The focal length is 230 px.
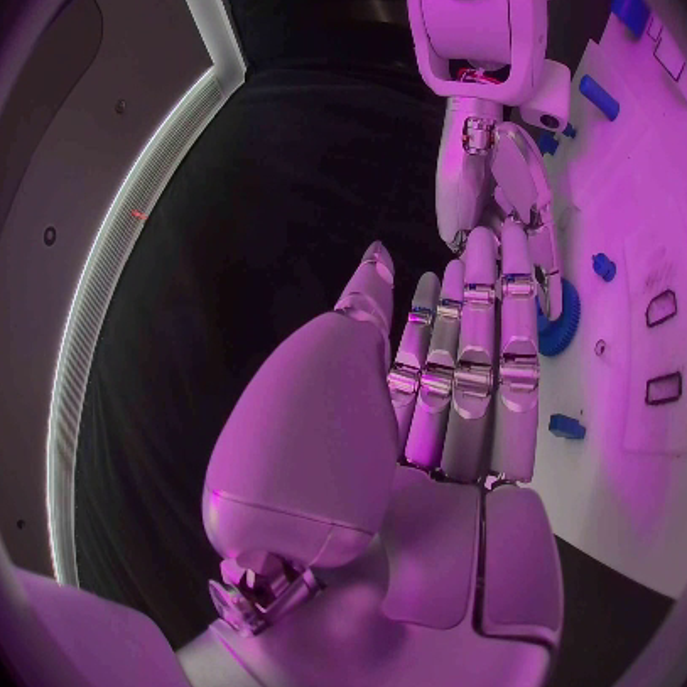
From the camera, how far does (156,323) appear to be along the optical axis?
71.3 centimetres

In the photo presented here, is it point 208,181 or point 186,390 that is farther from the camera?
point 208,181

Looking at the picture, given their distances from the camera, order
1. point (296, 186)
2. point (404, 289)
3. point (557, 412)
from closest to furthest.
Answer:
point (557, 412) → point (404, 289) → point (296, 186)

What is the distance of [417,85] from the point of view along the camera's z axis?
32.45 inches

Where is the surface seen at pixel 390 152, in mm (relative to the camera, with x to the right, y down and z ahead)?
(172, -574, 727)

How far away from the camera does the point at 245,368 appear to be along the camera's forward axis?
62.9cm

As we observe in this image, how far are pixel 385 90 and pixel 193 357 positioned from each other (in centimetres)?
125.5

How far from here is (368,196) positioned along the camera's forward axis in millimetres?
695

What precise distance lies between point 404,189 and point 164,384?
0.980 m

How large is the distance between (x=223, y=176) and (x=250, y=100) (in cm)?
57.6

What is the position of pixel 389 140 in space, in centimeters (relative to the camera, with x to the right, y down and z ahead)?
(17.1, -63.4, 74.3)

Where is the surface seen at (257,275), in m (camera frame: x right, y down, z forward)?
(-0.277, -0.170, 0.690)

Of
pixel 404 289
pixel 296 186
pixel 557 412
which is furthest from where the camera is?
pixel 296 186

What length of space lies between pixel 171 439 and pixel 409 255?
88.6 cm

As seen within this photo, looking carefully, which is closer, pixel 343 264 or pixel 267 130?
pixel 343 264

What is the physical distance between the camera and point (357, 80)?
2.920 ft

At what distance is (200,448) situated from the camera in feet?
1.941

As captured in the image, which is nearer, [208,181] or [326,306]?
[326,306]

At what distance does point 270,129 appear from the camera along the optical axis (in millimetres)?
872

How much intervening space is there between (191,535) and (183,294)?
66.1 cm

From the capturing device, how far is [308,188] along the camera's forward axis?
0.741m

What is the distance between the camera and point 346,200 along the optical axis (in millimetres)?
705

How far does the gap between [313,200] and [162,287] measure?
2.173 feet
